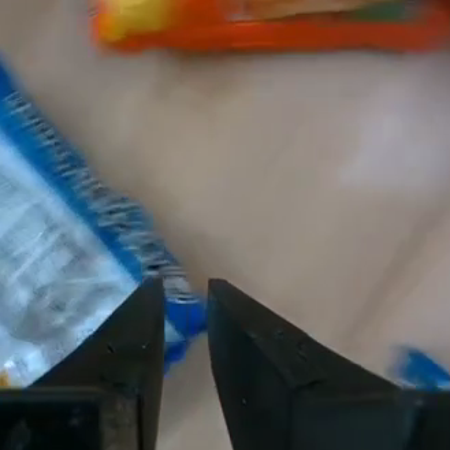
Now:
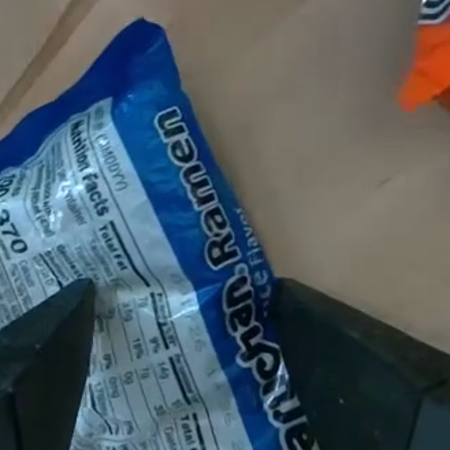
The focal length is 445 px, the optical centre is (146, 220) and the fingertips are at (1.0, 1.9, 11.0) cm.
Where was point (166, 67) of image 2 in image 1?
[1, 75]
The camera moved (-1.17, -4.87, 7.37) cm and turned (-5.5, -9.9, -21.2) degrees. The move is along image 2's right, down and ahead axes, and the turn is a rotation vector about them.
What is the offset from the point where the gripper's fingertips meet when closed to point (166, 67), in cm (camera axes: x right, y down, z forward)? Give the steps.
Match in image 1: (1, 75)
Lens distortion: small
Corrected for the turn = (1, 75) rotated by (5.5, 9.9, 21.2) degrees = (146, 2)
Shift in y = 2 - 67 = -65 px
Pixels from centre = 2 - 220 = -218 px
Depth = (focal length * move down - pixels from centre * move ahead) / shift = (445 * (-4.87) - (-218) * 7.37) / (-65) = (-2167.15 - (-1606.66)) / (-65) = -560.49 / (-65) = 8.6 cm
Right of the camera = (x - centre x) * depth / focal length = (166 - 146) * 8.6 / 445 = 0.4 cm
Down from the camera = (y - centre y) * depth / focal length = (67 - 220) * 8.6 / 445 = -3.0 cm
From the fingertips = (right, down, depth) - fingertips = (0.4, -3.0, 8.6) - (1.0, 1.9, 11.0) = (-0.6, -4.9, -2.4) cm
Is that point where the fingertips would close? no
